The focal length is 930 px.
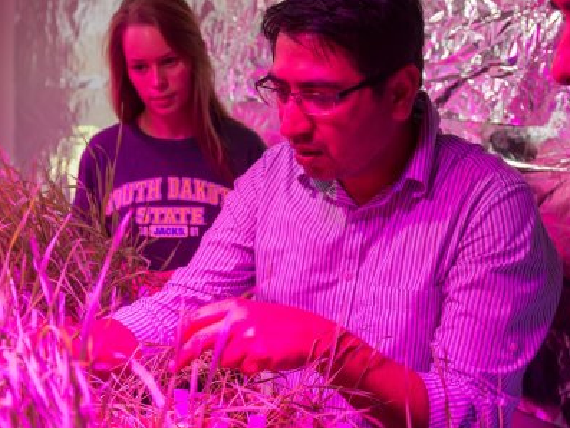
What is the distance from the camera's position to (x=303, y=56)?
113 cm

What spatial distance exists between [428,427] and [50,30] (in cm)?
359

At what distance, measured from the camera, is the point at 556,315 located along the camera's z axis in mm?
1482

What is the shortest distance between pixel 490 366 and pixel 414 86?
0.36 m

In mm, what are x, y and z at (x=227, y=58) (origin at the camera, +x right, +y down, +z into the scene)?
(-166, -450, 2683)

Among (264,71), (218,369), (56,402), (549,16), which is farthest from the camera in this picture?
(264,71)

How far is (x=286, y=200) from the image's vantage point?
1.32 m

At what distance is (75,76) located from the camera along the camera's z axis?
399cm

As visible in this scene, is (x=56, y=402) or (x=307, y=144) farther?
(x=307, y=144)

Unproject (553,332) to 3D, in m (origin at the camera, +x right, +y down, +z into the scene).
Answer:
(0.42, 0.19, 1.49)

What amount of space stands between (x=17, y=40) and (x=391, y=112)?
368cm

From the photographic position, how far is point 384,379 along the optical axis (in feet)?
2.99

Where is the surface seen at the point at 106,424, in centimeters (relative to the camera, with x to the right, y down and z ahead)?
(-11, 13, 59)

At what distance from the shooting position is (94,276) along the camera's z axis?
1.01m

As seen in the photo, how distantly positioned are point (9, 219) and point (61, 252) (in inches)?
3.3

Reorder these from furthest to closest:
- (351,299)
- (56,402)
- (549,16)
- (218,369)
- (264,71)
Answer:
1. (264,71)
2. (549,16)
3. (351,299)
4. (218,369)
5. (56,402)

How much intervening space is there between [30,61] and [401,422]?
3.85 meters

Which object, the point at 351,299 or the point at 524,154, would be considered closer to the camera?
the point at 351,299

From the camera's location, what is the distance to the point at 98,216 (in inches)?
48.6

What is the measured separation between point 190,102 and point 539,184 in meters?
0.76

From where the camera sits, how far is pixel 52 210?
46.2 inches

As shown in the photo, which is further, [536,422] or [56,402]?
[536,422]

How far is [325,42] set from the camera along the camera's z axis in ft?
3.69
